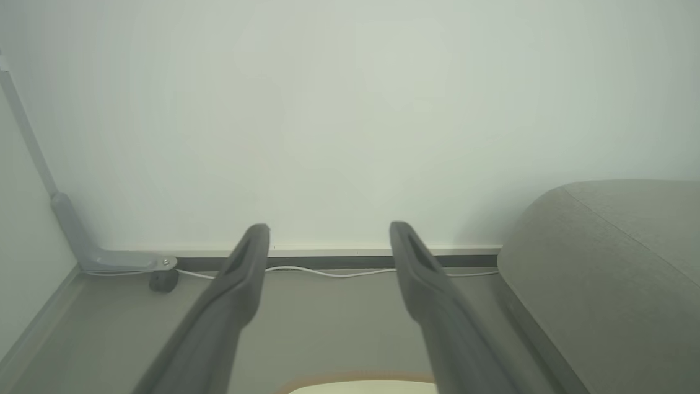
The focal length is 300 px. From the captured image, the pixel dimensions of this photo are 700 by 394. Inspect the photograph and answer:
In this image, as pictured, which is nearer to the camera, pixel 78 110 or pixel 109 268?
pixel 78 110

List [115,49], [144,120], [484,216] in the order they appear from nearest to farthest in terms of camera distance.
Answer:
1. [115,49]
2. [144,120]
3. [484,216]

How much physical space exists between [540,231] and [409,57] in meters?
0.424

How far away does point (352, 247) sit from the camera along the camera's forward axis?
0.820m

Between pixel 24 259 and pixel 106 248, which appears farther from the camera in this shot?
pixel 106 248

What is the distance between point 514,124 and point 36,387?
3.586 feet

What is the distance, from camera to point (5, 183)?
46.5 centimetres

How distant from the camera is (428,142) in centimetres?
68.1

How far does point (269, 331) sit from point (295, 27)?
61.0cm

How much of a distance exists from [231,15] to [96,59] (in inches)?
9.94

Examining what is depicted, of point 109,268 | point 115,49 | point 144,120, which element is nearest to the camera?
point 115,49

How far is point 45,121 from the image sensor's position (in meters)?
0.533

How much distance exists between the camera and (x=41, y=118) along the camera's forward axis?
0.528 meters

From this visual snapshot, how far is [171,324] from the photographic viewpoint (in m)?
0.633

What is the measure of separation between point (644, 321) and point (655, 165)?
608mm

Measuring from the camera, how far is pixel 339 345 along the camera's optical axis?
0.637 metres

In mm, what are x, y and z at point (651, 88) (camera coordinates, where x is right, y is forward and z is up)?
(668, 666, 240)

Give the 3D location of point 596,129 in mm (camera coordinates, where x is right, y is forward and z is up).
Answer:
(578, 715, 157)

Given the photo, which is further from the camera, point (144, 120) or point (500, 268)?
point (500, 268)

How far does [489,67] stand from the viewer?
0.608 metres

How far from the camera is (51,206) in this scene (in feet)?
1.878

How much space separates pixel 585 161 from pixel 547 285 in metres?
0.384

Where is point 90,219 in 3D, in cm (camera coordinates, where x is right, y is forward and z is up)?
(-60.8, 66.3, -5.1)
